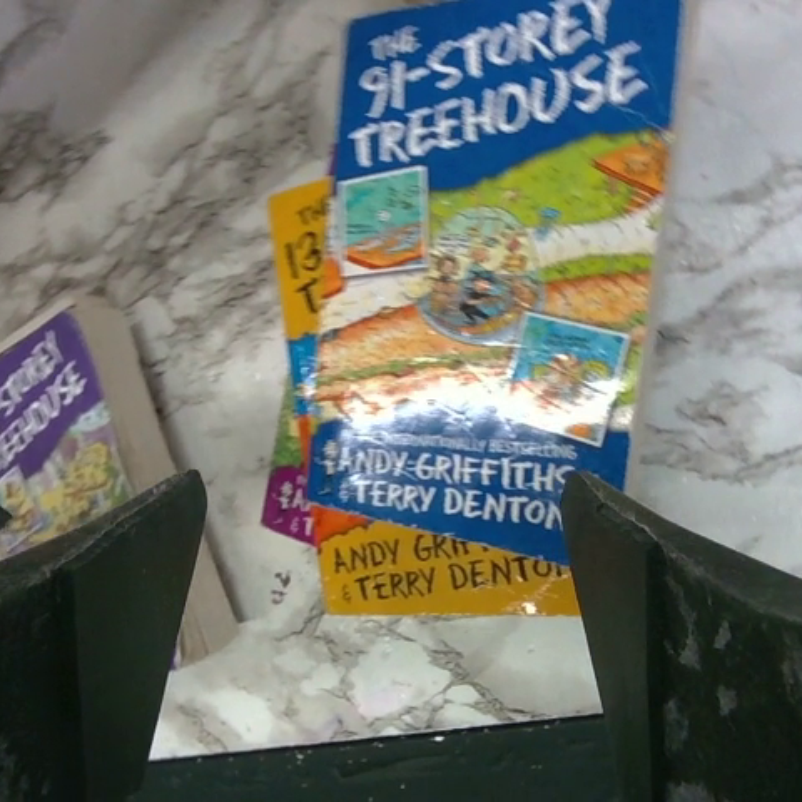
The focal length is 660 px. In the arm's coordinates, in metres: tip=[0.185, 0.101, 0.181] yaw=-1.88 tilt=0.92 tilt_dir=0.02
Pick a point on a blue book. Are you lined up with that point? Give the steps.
Blue book: at (507, 124)
Spot straight below the gripper: (496, 453)
Gap right in the image ≈ 0.007 m
Gap up in the image ≈ 0.117 m
Image right, in the arm's axes = (cos(yaw), sin(yaw)) = (cos(-1.88), sin(-1.88)) = (-0.304, -0.953)
Image up, in the arm's axes = (-sin(yaw), cos(yaw)) = (0.953, -0.304)
Move = gap right × image right + gap up × image up = 0.007 × (-0.304, -0.953) + 0.117 × (0.953, -0.304) = (0.109, -0.042) m
New position = tip + move = (0.185, 0.101) + (0.109, -0.042) = (0.294, 0.059) m
Length of the move = √(0.109² + (-0.042)²) = 0.117 m
Lined up (within 0.02 m)? 0.117 ≥ 0.02, so no
